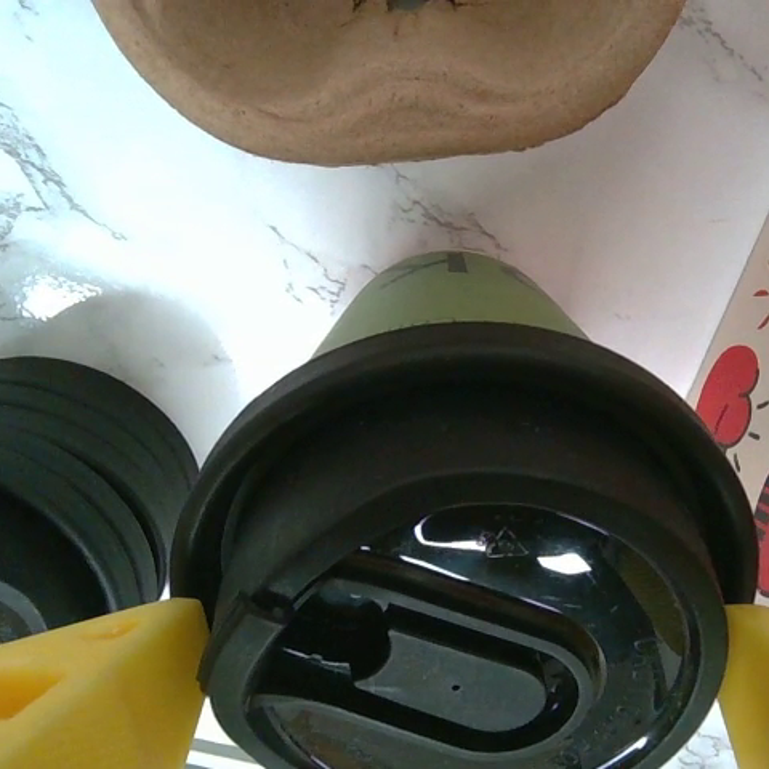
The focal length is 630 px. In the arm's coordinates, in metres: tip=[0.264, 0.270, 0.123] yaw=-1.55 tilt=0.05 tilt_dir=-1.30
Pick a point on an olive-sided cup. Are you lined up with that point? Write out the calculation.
Olive-sided cup: pixel (441, 308)
Going straight down, the gripper lands at: (461, 633)
Gap right in the image ≈ -0.002 m
Gap up in the image ≈ 0.039 m
Image right, in the arm's axes = (cos(yaw), sin(yaw)) = (cos(-1.55), sin(-1.55)) = (0.021, -1.000)
Image up, in the arm's axes = (-sin(yaw), cos(yaw)) = (1.000, 0.021)
Move = gap right × image right + gap up × image up = -0.002 × (0.021, -1.000) + 0.039 × (1.000, 0.021) = (0.039, 0.003) m
Goal = tip + move = (0.264, 0.270) + (0.039, 0.003) = (0.303, 0.273) m
Length of the move = √(0.039² + 0.003²) = 0.039 m
Lined up (within 0.02 m)? 0.039 ≥ 0.02, so no
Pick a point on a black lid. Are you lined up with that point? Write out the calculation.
Black lid: pixel (476, 527)
Going straight down, the gripper lands at: (461, 633)
Gap right in the image ≈ 0.002 m
Gap up in the image ≈ 0.025 m
Image right, in the arm's axes = (cos(yaw), sin(yaw)) = (cos(-1.55), sin(-1.55)) = (0.021, -1.000)
Image up, in the arm's axes = (-sin(yaw), cos(yaw)) = (1.000, 0.021)
Move = gap right × image right + gap up × image up = 0.002 × (0.021, -1.000) + 0.025 × (1.000, 0.021) = (0.025, -0.001) m
Goal = tip + move = (0.264, 0.270) + (0.025, -0.001) = (0.289, 0.269) m
Length of the move = √(0.025² + (-0.001)²) = 0.025 m
Lined up (within 0.02 m)? 0.025 ≥ 0.02, so no
